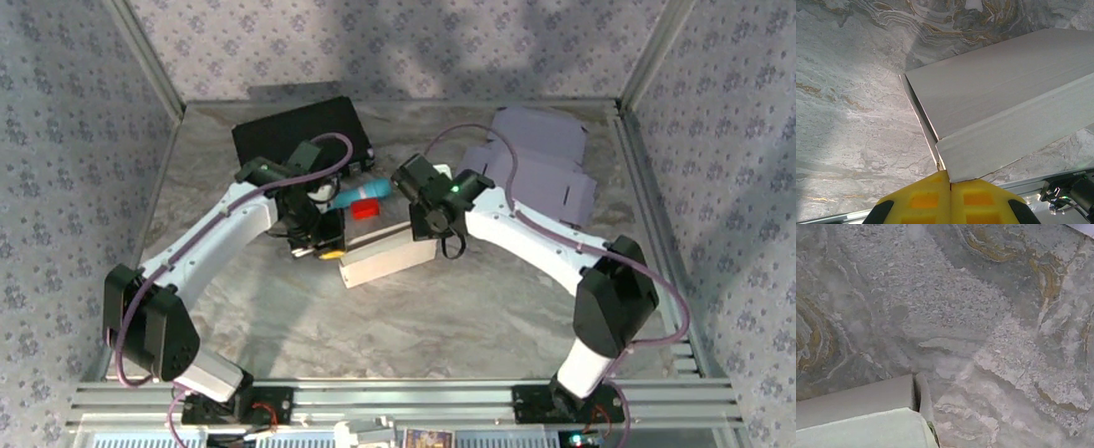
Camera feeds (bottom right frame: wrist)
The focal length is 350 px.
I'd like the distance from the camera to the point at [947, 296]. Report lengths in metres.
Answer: About 0.228 m
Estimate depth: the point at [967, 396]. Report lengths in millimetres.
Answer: About 227 mm
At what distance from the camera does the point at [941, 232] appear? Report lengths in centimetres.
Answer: About 22.9 cm
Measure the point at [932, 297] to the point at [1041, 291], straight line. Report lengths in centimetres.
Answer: About 7.3 cm
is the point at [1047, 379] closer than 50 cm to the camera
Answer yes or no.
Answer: Yes
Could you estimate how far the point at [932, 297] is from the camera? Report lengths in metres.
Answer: About 0.227 m
